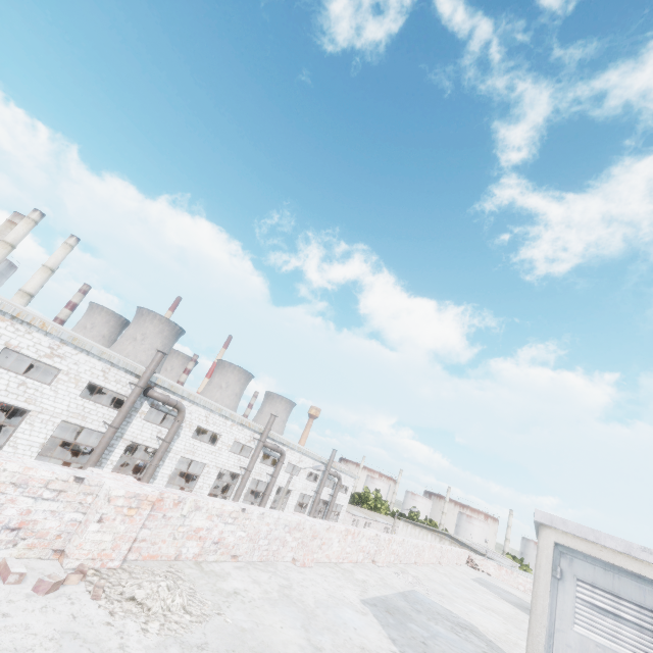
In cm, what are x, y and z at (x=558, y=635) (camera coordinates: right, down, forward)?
(221, 294, 311)

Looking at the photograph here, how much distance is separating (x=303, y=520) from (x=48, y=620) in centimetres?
493

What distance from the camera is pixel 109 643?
8.68ft

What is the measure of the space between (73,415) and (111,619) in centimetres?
2183

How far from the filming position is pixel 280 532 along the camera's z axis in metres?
6.30

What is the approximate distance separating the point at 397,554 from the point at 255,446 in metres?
23.1

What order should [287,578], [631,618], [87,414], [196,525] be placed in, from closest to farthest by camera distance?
[631,618] → [196,525] → [287,578] → [87,414]

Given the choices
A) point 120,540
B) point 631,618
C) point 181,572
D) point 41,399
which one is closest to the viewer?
point 631,618

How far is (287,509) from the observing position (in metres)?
37.0

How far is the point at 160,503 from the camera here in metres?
4.30

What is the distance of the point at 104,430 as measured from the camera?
21297 mm

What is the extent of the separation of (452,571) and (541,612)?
51.9 feet

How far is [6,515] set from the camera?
3.09 m

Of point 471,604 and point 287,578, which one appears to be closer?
point 287,578

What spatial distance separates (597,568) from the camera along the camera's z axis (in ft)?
10.5

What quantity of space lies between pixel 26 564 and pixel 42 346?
2013 cm

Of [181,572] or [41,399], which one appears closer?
[181,572]

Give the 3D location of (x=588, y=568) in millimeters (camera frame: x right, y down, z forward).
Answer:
(2597, 2405, 3240)

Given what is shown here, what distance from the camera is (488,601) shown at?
11891mm

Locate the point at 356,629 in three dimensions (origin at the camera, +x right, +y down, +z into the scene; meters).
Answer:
(0.45, 4.52, 4.88)

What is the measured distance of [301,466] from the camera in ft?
126

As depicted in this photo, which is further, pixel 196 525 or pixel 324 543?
pixel 324 543

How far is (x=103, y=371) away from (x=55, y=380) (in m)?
2.45
